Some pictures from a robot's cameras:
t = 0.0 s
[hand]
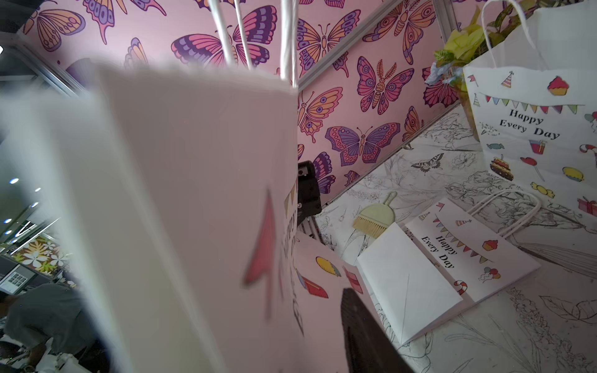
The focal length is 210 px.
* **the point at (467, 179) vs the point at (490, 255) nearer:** The point at (490, 255).
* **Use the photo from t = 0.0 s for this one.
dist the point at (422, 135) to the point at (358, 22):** 410 millimeters.
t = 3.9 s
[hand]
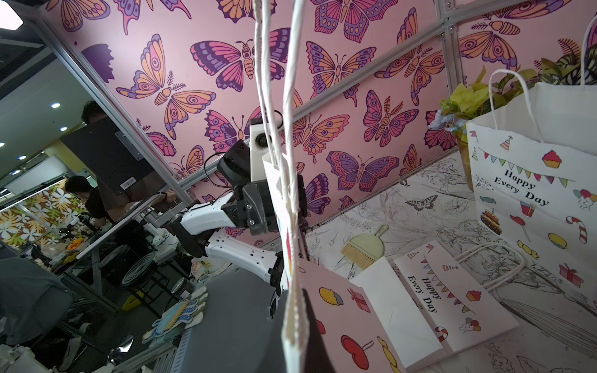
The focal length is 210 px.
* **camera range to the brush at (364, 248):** 642 millimeters.
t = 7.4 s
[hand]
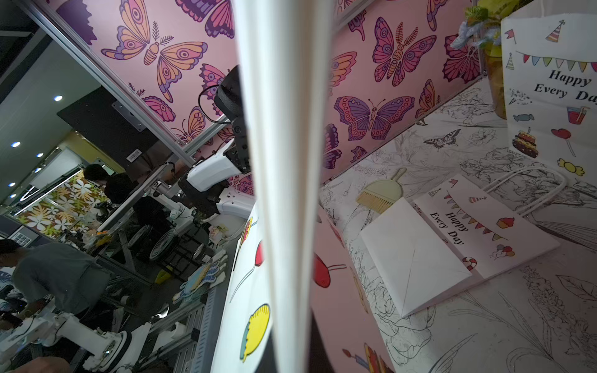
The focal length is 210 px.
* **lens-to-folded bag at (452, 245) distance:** 419 millimeters.
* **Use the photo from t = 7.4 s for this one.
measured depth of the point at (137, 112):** 659 millimeters.
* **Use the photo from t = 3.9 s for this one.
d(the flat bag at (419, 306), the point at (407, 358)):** 105 millimeters.
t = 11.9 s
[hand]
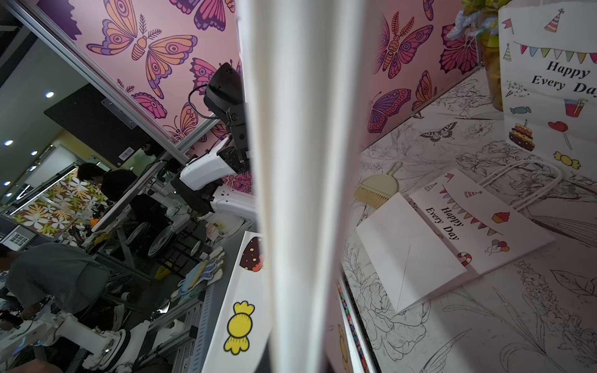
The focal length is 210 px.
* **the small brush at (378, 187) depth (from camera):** 607 millimeters.
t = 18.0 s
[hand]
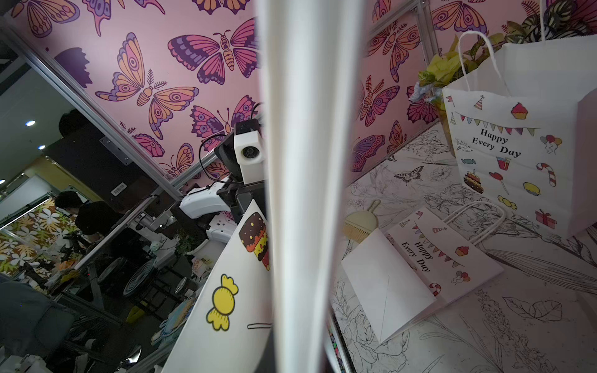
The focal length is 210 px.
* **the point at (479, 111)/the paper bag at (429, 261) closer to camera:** The point at (479, 111).
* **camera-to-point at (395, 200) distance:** 655 millimeters.
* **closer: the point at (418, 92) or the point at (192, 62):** The point at (418, 92).
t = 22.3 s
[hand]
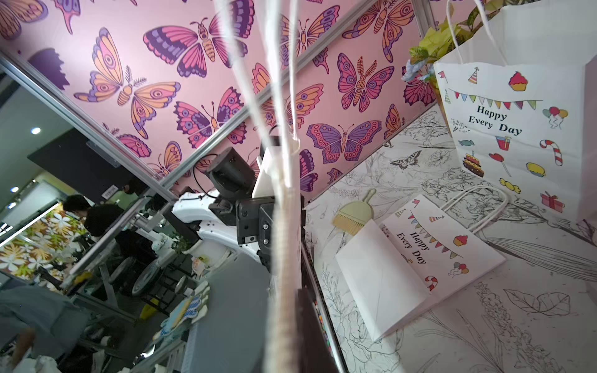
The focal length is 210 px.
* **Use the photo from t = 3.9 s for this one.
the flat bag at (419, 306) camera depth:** 456 millimeters.
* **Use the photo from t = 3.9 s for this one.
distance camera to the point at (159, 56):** 625 millimeters.
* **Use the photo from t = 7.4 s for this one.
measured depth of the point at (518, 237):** 365 millimeters.
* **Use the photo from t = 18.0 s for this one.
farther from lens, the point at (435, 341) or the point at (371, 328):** The point at (371, 328).
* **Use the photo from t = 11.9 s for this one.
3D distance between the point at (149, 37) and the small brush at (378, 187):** 755 millimeters.
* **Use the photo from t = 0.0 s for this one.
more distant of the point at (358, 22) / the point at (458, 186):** The point at (358, 22).
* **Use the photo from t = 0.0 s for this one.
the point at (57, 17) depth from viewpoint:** 552 millimeters.
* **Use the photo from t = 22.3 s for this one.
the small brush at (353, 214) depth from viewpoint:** 638 millimeters.
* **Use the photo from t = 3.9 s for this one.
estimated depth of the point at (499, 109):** 393 millimeters.
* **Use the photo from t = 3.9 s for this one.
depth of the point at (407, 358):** 392 millimeters.
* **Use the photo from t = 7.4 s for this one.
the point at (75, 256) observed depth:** 1981 millimeters.
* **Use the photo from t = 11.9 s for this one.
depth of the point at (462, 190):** 459 millimeters.
